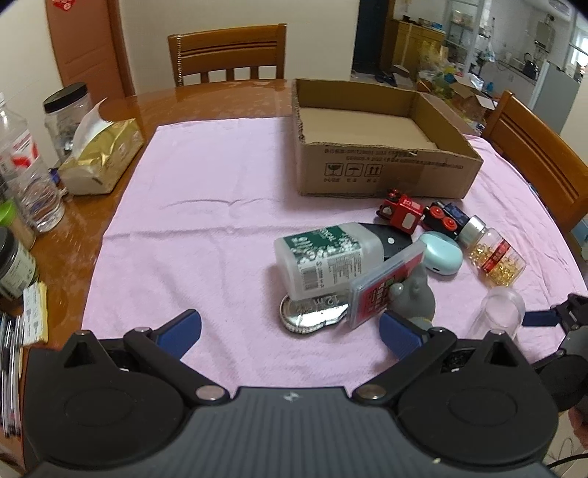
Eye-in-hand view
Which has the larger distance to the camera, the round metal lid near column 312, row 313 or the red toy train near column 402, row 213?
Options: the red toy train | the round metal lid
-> the red toy train
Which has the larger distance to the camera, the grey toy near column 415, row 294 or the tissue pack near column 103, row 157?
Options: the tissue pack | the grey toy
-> the tissue pack
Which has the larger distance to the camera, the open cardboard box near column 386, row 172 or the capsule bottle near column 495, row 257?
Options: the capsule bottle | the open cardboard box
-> the open cardboard box
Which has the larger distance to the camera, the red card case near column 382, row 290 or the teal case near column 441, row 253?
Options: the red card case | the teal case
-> the teal case
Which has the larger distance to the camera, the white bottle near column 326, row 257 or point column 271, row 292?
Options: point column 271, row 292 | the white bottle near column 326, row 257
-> point column 271, row 292
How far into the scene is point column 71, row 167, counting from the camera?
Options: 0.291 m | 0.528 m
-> 0.291 m
